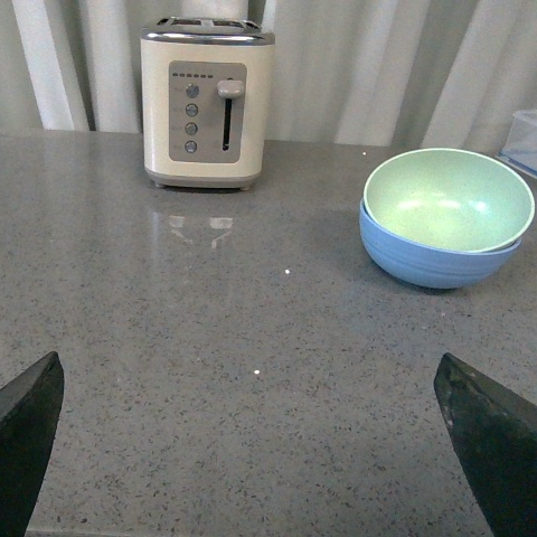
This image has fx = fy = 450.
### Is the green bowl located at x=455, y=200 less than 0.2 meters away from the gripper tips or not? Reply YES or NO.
NO

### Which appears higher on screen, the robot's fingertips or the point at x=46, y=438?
the robot's fingertips

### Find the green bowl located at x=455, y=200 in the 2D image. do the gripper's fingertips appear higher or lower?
lower

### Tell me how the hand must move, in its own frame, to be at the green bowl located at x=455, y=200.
0.233 meters to the right / 0.081 meters down / 0.324 meters forward

